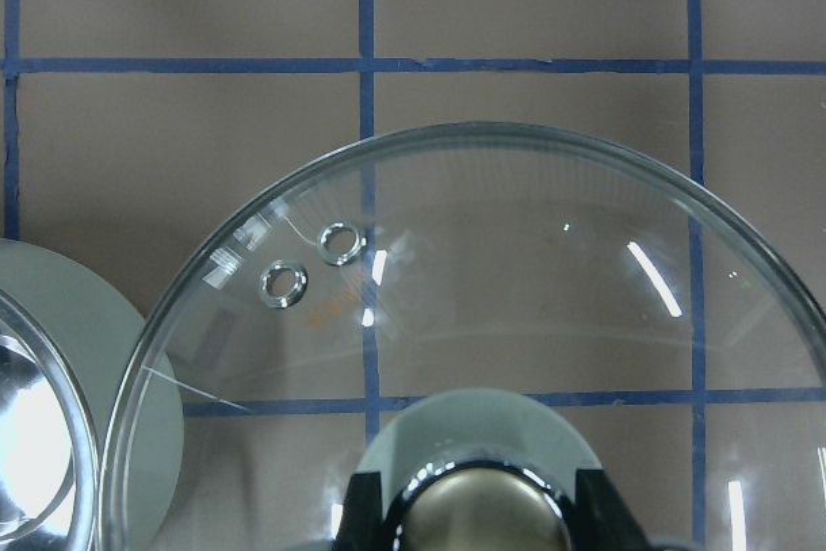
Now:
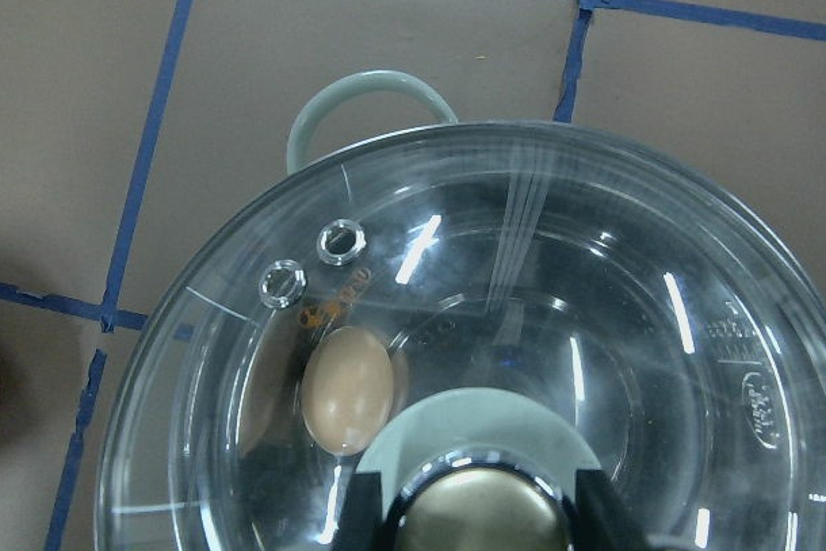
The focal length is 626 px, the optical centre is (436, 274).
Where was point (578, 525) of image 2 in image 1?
on the gripper
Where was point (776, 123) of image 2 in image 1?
[181, 148]
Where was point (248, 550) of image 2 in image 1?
out of view
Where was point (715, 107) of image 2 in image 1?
[132, 143]
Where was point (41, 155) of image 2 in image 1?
out of view
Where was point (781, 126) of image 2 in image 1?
[186, 149]
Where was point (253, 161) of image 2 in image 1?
out of view
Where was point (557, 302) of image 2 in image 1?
out of view
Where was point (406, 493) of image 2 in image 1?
moved
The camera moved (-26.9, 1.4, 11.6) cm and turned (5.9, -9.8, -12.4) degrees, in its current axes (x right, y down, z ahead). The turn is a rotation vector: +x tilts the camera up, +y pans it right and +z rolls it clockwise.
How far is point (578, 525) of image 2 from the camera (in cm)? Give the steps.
In image 1: it moves with the camera, so can't triangulate
Depth ~ 14.5 cm
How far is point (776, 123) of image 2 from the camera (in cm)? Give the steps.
In image 1: (181, 148)
Lens distortion: small
With the camera's turn undone = (181, 148) rotated by (-5.9, 9.8, 12.4) degrees = (325, 181)
Shift in x = 325 - 776 = -451 px
Pixels from centre = 325 - 436 = -111 px
Depth = (focal length * move right - pixels from centre * move ahead) / shift = (626 * (-26.9) - (-111) * 11.6) / (-451) = (-16839.4 - (-1287.6)) / (-451) = -15551.8 / (-451) = 34.5 cm
